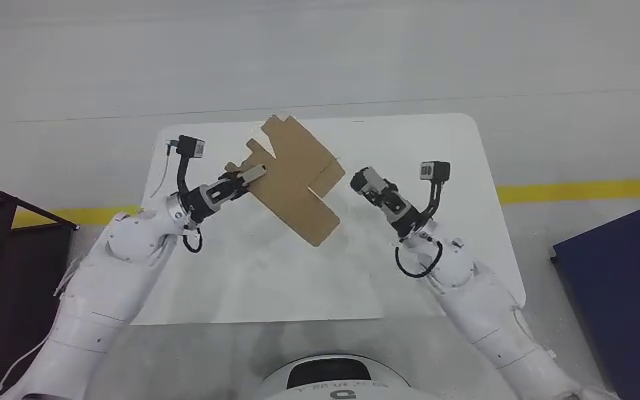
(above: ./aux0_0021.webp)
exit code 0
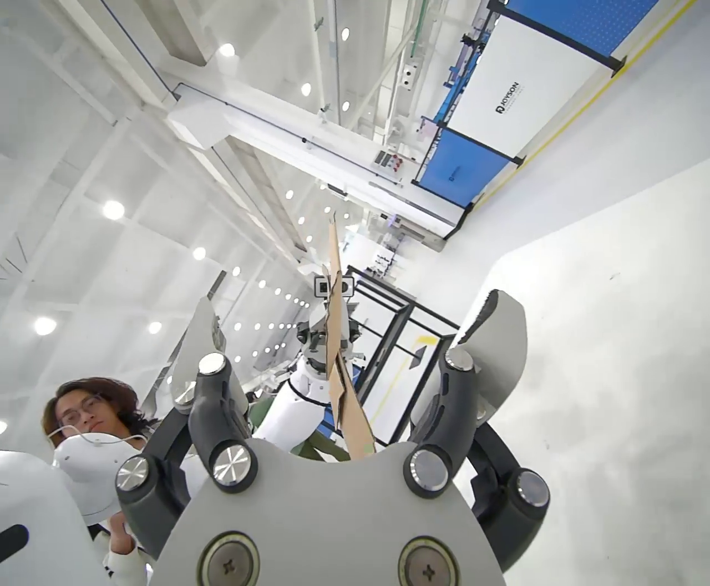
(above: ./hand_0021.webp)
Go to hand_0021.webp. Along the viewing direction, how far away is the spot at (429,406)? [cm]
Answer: 8.1 cm.
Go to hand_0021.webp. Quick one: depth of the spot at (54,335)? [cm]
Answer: 263.8 cm.
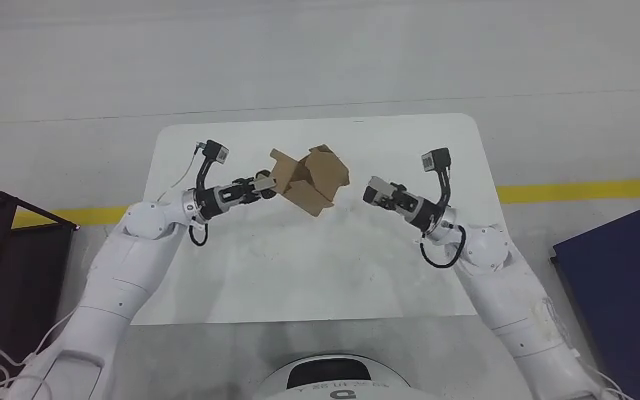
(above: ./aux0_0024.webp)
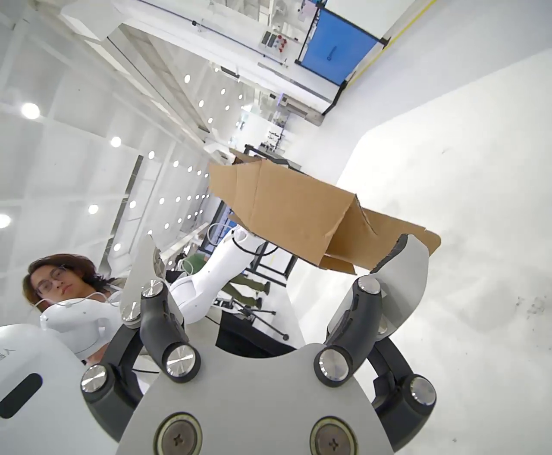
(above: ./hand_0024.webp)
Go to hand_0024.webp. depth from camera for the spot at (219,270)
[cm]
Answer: 50.5 cm.
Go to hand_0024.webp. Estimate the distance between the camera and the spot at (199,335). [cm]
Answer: 78.5 cm.
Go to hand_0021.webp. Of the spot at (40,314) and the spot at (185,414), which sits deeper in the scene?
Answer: The spot at (40,314).
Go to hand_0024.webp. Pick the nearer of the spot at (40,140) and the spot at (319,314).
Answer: The spot at (319,314).
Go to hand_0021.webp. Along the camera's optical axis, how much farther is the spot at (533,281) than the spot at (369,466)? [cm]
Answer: 40.3 cm.
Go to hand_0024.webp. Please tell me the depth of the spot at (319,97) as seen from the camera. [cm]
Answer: 360.8 cm.
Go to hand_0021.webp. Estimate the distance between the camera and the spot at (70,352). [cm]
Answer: 285.2 cm.
